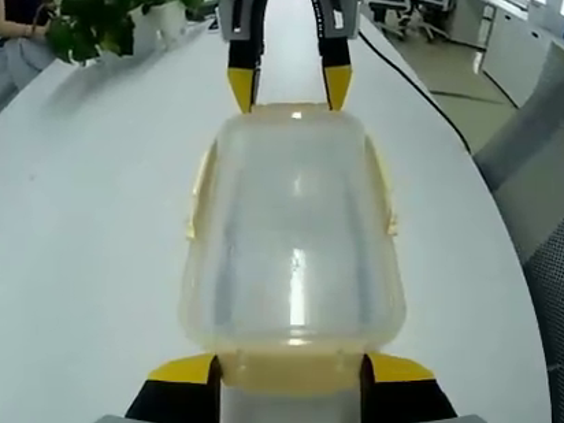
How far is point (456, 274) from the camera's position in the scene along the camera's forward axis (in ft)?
0.653

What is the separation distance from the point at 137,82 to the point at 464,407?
626mm

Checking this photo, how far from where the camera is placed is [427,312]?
18.3 cm

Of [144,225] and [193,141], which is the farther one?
[193,141]

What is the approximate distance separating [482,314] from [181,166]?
314 mm

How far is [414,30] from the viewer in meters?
2.818

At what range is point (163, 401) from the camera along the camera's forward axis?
69mm

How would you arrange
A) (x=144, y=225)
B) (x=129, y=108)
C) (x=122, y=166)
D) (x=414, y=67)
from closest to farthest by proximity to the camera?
1. (x=144, y=225)
2. (x=122, y=166)
3. (x=129, y=108)
4. (x=414, y=67)

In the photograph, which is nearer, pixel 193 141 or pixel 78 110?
pixel 193 141

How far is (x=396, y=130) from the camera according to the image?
1.022ft

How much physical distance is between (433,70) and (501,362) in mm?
2767

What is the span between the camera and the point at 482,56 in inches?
91.80

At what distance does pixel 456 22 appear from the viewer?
250.3 centimetres

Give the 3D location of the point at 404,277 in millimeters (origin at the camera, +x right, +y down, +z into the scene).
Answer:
(93, 50, 203)

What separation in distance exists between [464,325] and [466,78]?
286.1cm

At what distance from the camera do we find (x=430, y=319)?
7.08 inches

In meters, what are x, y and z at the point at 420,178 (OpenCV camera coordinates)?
(0.137, -0.034, 0.264)
